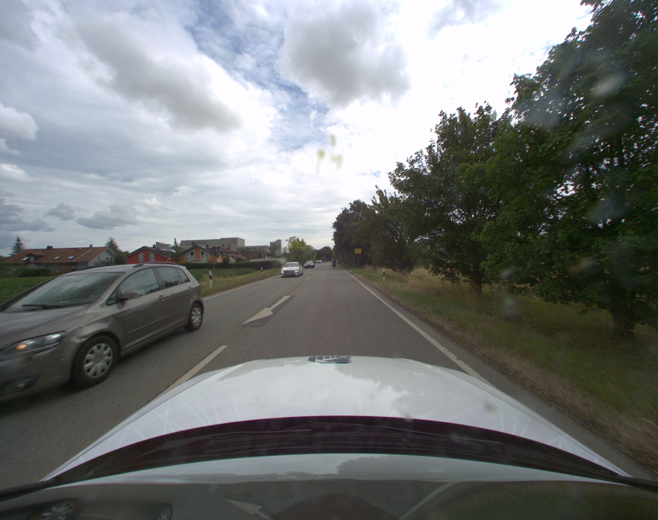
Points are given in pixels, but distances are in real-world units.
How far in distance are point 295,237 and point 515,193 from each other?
56.4 meters

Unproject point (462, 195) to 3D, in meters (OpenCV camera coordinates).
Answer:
(3.96, -1.87, 7.81)

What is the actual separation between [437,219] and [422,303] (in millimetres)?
3210

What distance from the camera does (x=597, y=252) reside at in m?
3.89

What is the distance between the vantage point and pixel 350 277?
20.9 metres

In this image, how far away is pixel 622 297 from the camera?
4694 millimetres

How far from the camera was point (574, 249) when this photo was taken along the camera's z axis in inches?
182

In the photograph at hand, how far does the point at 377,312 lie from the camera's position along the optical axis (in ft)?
23.9

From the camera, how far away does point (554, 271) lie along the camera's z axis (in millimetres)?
4800

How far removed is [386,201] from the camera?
65.2ft

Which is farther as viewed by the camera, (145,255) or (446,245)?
(145,255)

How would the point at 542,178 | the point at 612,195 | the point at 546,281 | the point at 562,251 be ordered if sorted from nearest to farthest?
the point at 612,195 → the point at 562,251 → the point at 542,178 → the point at 546,281

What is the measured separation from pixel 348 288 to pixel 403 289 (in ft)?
11.1

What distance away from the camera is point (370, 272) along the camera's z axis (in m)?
26.0

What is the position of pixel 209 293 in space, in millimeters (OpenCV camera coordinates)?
(-3038, 827, 6662)

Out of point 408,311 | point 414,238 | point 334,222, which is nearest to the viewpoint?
point 408,311

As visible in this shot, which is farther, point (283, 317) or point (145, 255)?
point (145, 255)

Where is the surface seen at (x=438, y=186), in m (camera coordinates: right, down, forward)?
(3.42, -2.28, 8.21)

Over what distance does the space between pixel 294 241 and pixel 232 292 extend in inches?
1859

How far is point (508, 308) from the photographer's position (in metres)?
6.55

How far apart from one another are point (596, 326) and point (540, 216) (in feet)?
7.15

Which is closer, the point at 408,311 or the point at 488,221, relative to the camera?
the point at 488,221

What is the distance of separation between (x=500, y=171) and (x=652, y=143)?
1.99 metres
